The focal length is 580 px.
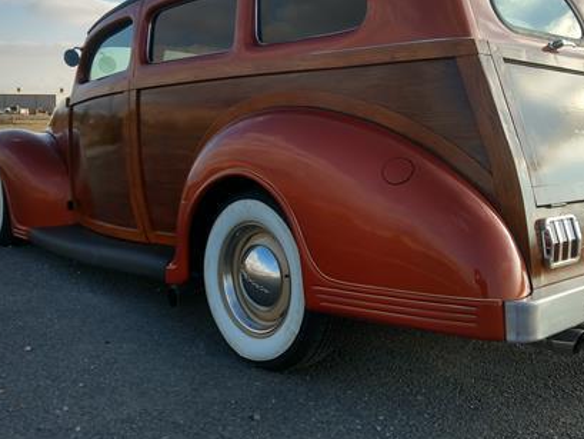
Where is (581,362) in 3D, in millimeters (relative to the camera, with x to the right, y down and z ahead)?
(1386, 679, 2826)

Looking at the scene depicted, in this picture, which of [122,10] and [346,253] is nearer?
[346,253]

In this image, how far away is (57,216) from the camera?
4544mm

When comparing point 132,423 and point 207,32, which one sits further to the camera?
point 207,32

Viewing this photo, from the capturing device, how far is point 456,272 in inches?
78.9

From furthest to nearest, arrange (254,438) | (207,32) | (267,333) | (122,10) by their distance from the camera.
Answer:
(122,10)
(207,32)
(267,333)
(254,438)

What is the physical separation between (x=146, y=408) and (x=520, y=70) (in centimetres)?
204

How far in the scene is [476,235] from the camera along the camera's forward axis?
6.56 ft

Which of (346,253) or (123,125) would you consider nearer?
(346,253)

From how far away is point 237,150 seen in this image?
2.63 meters

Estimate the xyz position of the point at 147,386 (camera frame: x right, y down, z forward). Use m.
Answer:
(-0.62, 0.71, 2.56)

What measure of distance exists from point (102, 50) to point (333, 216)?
296 cm

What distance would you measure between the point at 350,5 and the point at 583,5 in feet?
4.86

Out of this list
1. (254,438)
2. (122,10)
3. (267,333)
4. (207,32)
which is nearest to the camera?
(254,438)

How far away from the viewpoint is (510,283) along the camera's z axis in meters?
1.96

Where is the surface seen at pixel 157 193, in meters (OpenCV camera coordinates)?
(-0.81, -0.16, 3.52)

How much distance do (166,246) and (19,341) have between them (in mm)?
934

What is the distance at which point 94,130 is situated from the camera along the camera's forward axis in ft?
13.5

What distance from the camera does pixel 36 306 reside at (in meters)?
3.59

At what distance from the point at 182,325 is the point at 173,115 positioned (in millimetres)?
1191

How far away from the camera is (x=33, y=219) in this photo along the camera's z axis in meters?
4.55

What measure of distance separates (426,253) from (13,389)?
1.79 meters

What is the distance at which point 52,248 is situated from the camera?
410 centimetres
